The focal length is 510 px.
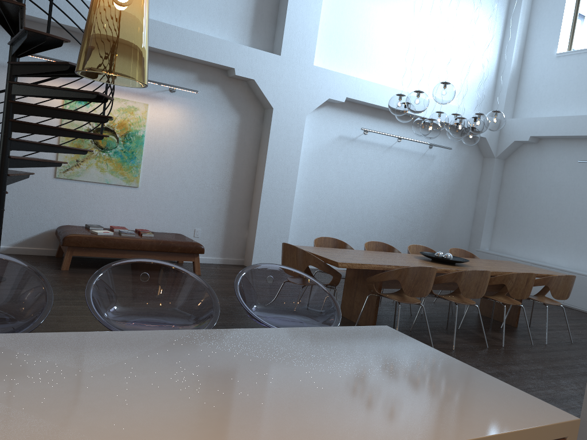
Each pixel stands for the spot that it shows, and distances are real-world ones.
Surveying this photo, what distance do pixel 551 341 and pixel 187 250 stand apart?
4.72 meters

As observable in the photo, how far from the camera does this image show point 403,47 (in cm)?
933

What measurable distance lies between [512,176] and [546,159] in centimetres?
78

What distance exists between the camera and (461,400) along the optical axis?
1534 mm

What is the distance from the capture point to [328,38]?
854cm

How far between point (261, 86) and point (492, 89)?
5.50 metres

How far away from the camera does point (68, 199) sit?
6.91 meters

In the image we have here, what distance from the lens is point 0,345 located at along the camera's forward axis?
1.45m

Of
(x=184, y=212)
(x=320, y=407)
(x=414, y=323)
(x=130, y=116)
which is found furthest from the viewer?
(x=184, y=212)

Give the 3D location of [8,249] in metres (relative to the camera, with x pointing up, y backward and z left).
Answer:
(-0.38, -6.62, 3.72)

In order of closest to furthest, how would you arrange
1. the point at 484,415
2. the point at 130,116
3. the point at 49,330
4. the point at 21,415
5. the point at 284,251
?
the point at 21,415 → the point at 484,415 → the point at 49,330 → the point at 284,251 → the point at 130,116

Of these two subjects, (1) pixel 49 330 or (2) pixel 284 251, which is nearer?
(1) pixel 49 330

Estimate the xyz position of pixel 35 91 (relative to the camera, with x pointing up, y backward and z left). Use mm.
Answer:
(1281, -5082, 2576)

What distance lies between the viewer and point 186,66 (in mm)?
7448

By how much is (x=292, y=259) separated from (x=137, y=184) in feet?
10.9

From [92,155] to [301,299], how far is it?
17.6ft

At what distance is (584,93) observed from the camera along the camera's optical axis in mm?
9292

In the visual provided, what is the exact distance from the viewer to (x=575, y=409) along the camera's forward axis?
13.1 ft

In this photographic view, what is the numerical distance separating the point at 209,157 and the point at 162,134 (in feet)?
2.59

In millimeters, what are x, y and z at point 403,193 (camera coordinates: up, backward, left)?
(503, -9806, -2129)

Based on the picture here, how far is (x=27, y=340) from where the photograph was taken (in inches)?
59.7

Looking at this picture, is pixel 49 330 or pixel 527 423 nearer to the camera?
pixel 527 423

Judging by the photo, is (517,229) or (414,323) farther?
(517,229)
